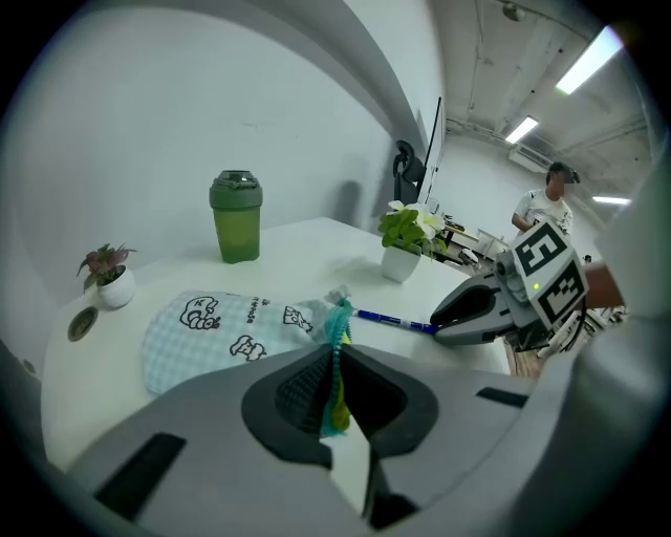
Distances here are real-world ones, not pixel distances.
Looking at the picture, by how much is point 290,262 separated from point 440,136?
2099mm

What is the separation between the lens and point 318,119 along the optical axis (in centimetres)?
46.4

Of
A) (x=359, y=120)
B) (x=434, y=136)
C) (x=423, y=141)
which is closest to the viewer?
(x=359, y=120)

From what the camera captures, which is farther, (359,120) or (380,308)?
(359,120)

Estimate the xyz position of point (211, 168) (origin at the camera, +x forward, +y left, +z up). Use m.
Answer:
(0.295, 0.303, 0.243)

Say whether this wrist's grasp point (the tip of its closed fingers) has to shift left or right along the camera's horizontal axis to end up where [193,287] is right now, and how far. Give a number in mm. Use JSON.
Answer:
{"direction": "left", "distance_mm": 219}

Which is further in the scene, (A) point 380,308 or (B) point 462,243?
(B) point 462,243

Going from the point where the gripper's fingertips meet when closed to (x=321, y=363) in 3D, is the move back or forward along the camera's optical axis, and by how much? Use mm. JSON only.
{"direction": "back", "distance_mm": 22}

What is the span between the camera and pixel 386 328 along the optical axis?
7.76 inches

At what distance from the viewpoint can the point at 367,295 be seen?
0.829 ft

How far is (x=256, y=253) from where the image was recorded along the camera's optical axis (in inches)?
11.24

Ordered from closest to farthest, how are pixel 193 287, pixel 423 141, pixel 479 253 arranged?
pixel 193 287
pixel 423 141
pixel 479 253

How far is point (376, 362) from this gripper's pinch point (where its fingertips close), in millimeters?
35

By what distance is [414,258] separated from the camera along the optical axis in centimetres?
26.3

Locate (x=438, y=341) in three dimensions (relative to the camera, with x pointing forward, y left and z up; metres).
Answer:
(0.183, -0.145, -0.104)

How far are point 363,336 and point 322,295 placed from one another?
8.7cm

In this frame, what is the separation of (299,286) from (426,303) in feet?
0.733

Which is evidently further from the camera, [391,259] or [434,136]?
[434,136]

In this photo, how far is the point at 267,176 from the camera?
1.440 ft

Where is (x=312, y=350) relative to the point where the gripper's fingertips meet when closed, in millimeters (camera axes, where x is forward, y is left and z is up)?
(-16, 22, -1)

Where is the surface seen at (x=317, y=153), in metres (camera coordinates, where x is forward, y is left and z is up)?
(0.551, 0.067, 0.450)

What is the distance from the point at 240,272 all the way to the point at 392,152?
57.57 inches

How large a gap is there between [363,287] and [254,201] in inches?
9.00

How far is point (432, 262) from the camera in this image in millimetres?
430

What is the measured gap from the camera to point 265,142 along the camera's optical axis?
373mm

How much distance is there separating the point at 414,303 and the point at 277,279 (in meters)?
0.236

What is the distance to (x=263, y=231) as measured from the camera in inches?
16.19
